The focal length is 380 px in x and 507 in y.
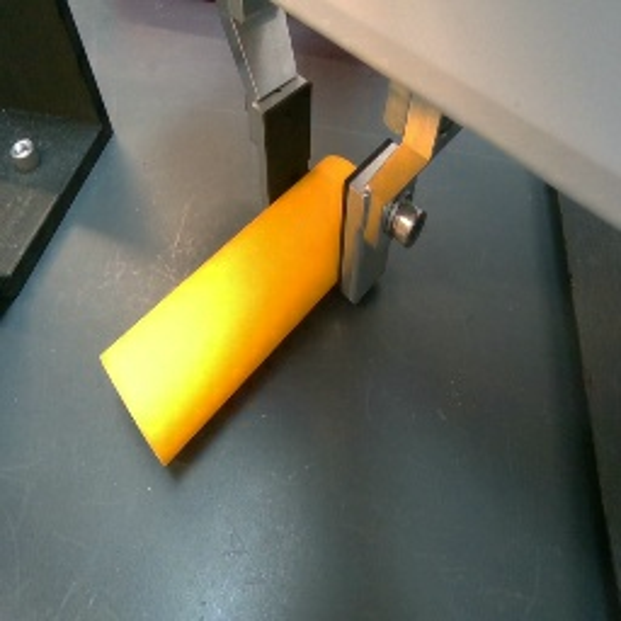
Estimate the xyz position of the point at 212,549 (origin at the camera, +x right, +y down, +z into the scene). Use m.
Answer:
(-0.026, 0.051, 0.108)

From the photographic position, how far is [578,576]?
105 mm

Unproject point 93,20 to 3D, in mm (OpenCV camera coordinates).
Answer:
(-132, -137, 236)

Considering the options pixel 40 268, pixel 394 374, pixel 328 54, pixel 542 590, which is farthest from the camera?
pixel 328 54

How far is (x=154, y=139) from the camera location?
0.186m

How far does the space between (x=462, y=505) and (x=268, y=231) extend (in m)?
0.088

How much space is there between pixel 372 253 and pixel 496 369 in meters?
0.053

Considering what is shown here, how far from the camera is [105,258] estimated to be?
0.504ft

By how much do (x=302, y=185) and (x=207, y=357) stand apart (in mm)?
65

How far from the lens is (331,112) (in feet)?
0.639

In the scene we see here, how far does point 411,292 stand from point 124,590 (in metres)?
0.119

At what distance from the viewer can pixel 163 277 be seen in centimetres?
14.9

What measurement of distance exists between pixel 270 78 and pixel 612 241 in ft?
0.423

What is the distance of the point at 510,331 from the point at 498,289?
0.046 feet

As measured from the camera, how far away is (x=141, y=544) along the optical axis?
108 millimetres

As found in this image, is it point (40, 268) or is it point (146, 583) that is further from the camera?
point (40, 268)

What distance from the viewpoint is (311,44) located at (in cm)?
22.3

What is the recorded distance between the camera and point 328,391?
12.9 cm

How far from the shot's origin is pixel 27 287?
14.7 centimetres

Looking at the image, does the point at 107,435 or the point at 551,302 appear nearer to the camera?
the point at 107,435

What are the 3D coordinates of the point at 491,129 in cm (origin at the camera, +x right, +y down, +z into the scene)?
(3.3, -2.3, 6.5)

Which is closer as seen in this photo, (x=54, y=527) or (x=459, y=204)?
(x=54, y=527)

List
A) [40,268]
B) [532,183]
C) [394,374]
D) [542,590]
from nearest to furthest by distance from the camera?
[542,590] < [394,374] < [40,268] < [532,183]
